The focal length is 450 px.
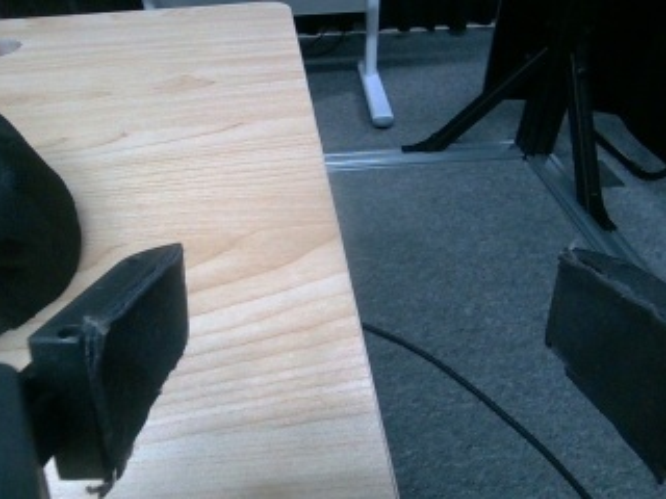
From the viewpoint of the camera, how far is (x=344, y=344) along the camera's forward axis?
148 mm

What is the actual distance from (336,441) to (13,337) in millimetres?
115

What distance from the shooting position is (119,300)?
6.9 cm

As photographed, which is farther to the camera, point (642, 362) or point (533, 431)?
point (533, 431)

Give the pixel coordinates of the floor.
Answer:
(371, 352)

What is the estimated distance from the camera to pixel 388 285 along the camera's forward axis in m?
0.962

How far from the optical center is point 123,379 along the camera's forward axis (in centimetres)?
6.8

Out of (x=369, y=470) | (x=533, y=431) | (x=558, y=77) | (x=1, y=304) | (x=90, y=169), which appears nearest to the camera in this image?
(x=369, y=470)

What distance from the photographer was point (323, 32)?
2.078m

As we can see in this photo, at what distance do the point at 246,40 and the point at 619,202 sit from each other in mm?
1094

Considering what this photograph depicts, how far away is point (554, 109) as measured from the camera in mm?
1187

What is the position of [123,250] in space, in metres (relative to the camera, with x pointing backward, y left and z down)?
(-0.183, 0.086, 0.000)

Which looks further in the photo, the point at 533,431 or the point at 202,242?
the point at 533,431

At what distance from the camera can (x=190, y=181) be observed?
0.713 ft

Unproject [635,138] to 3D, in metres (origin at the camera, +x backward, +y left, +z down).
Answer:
(-1.338, -0.886, -0.326)

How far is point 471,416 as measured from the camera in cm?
75.1

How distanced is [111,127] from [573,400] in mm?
801

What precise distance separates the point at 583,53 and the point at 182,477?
1232 millimetres
